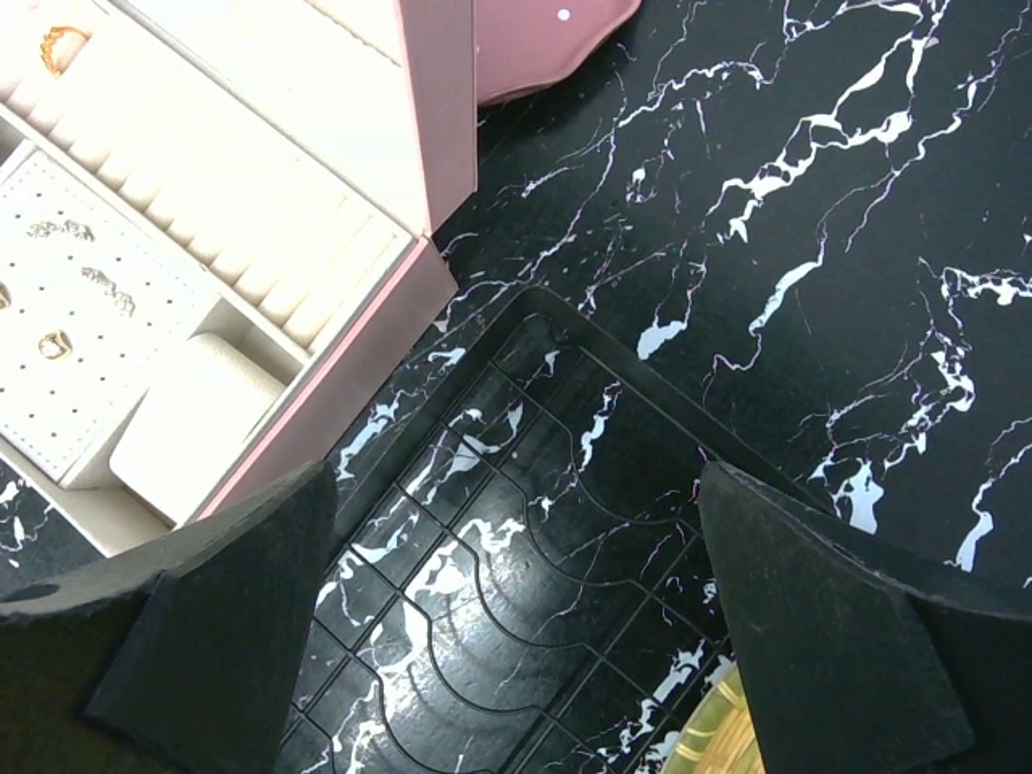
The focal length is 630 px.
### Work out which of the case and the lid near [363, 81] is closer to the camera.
The lid is nearer the lens.

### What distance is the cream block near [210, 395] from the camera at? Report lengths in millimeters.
It's about 241 millimetres away.

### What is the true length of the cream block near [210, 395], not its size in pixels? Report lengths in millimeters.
I make the cream block near [210, 395] about 68 millimetres.

